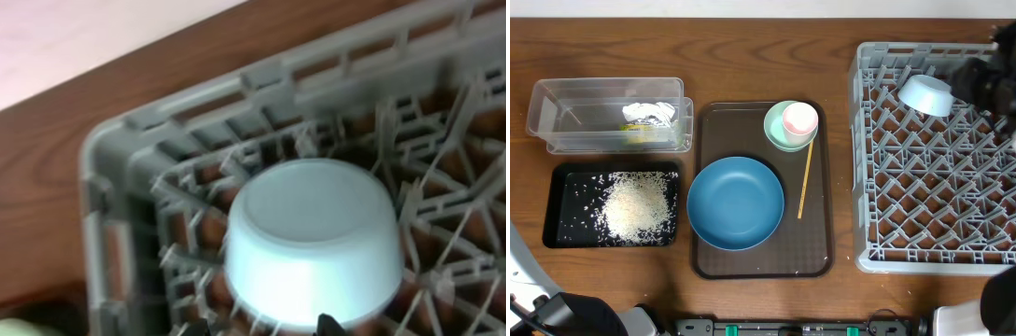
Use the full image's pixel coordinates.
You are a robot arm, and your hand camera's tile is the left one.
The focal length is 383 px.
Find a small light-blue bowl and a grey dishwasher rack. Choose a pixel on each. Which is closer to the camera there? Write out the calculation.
Small light-blue bowl: pixel (312, 240), depth ~ 20.4 cm
Grey dishwasher rack: pixel (118, 177), depth ~ 31.1 cm
Compare the depths: 20.4 < 31.1
Answer: small light-blue bowl
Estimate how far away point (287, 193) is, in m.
0.230
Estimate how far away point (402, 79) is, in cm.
28.3
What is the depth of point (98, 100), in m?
0.436
